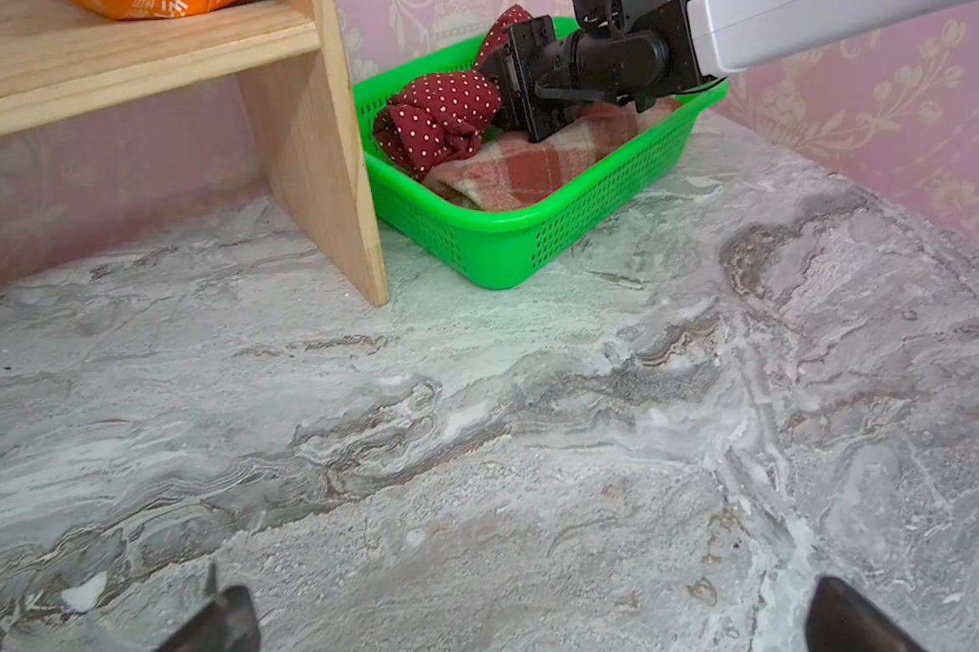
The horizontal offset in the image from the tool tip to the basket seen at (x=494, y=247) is 0.032 meters left.
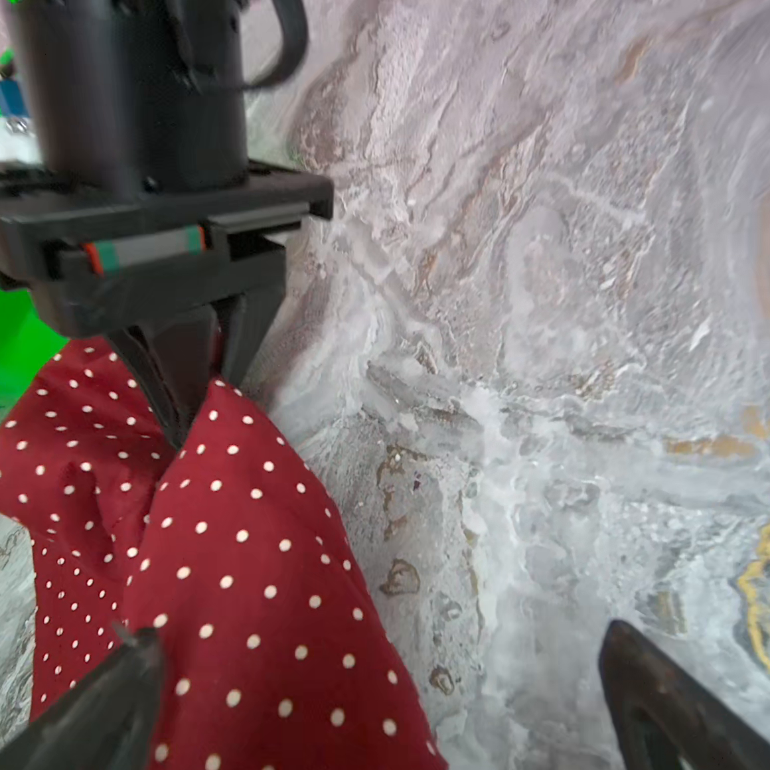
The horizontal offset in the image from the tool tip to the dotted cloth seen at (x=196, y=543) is 0.049 meters left.
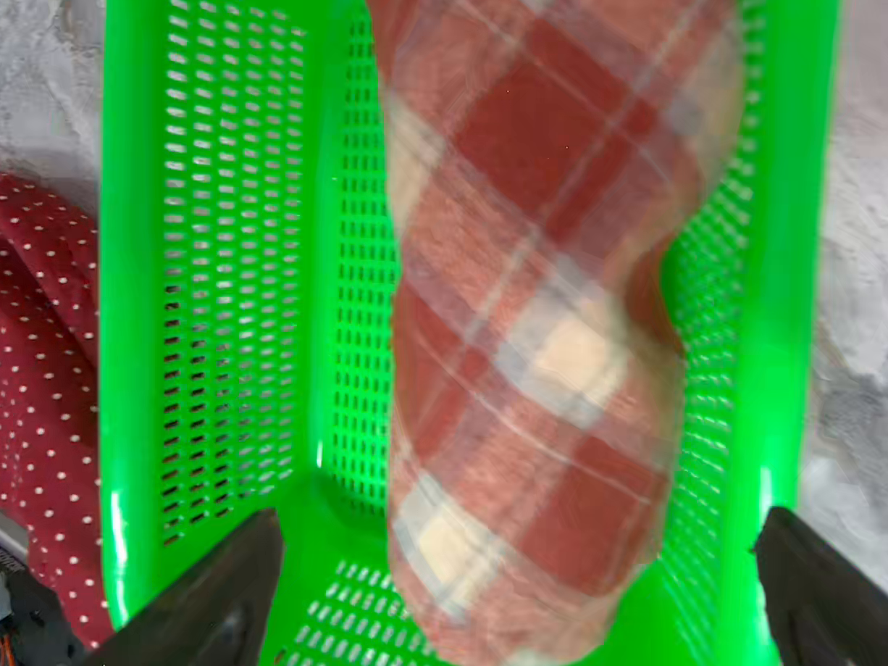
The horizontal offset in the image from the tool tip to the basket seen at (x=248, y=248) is 0.138 meters left.
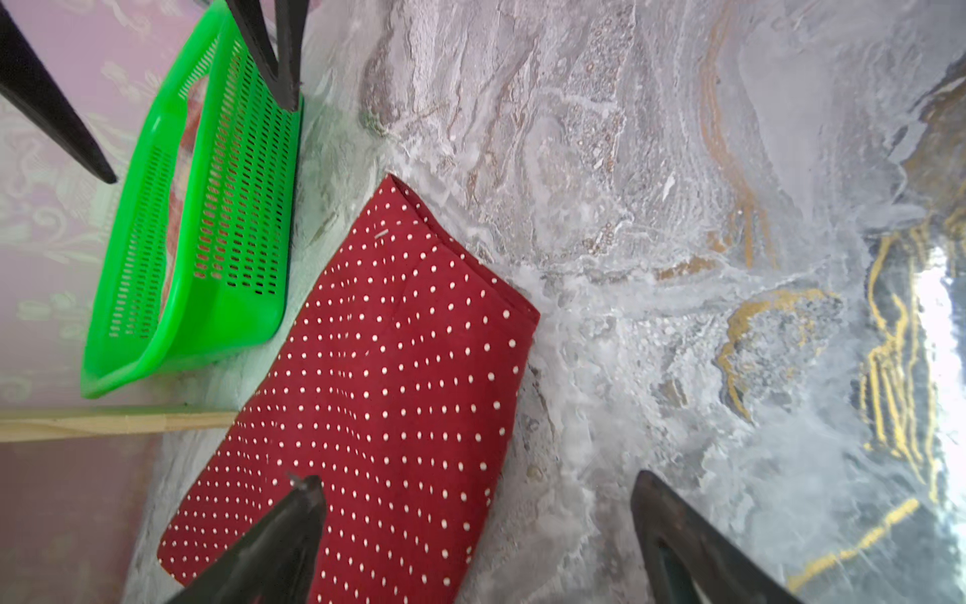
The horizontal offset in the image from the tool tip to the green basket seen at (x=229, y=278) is 0.214 meters left.
